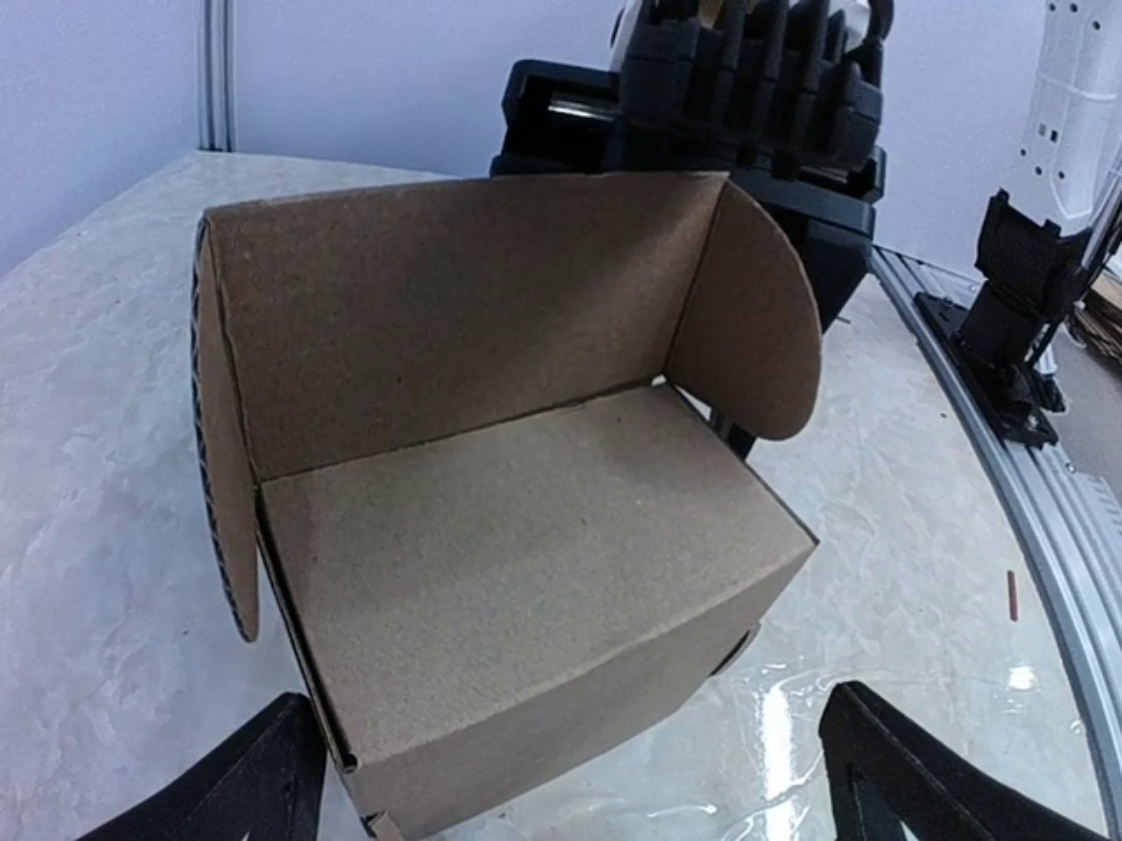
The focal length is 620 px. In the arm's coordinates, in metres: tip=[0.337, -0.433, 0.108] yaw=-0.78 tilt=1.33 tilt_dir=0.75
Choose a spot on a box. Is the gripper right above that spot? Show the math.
Box: at (519, 551)
Where the gripper would land: (521, 839)
Error right in the image ~ -0.010 m
Error up in the image ~ 0.033 m
Image right, in the arm's axes = (cos(yaw), sin(yaw)) = (cos(-0.78), sin(-0.78)) = (0.711, -0.703)
Image up, in the arm's axes = (-sin(yaw), cos(yaw)) = (0.703, 0.711)
Move = error right * image right + error up * image up = -0.010 * (0.711, -0.703) + 0.033 * (0.703, 0.711) = (0.016, 0.030) m
Goal = tip + move = (0.337, -0.433) + (0.016, 0.030) = (0.353, -0.403) m
Distance to move = sqrt(0.016**2 + 0.030**2) = 0.034 m
Lined up (within 0.02 m)? 0.034 >= 0.02, so no
